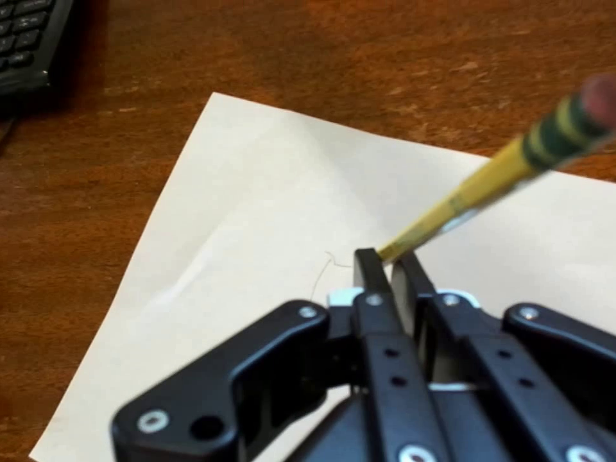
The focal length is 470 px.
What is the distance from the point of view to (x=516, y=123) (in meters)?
0.244

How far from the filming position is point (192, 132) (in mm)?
289

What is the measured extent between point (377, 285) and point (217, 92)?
20.4 cm

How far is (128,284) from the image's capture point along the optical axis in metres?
0.258

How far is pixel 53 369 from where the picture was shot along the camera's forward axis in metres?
0.247

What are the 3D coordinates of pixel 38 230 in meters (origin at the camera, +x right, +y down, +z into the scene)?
(-0.165, 0.000, 0.285)

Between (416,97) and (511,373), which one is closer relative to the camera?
(511,373)

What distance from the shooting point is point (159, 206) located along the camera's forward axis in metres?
0.273

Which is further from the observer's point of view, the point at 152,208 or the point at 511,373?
the point at 152,208

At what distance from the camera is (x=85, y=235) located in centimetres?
27.6

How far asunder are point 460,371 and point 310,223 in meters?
0.151

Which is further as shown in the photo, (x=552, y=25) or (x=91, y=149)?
(x=91, y=149)

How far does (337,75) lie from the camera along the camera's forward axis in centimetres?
28.2

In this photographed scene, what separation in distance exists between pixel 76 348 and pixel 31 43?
8.03 inches

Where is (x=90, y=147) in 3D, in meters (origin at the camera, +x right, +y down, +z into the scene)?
(-0.141, -0.054, 0.302)

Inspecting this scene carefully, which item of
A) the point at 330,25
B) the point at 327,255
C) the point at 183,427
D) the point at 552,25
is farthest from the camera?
the point at 330,25

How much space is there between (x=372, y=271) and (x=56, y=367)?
193mm

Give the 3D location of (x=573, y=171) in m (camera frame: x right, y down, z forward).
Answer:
(0.127, -0.028, 0.228)

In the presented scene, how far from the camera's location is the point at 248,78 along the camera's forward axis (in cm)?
29.6

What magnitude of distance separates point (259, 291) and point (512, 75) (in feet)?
0.583

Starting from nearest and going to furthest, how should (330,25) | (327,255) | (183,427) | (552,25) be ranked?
(183,427), (327,255), (552,25), (330,25)

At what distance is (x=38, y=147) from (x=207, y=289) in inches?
6.58

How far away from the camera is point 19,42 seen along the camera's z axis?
0.311 meters
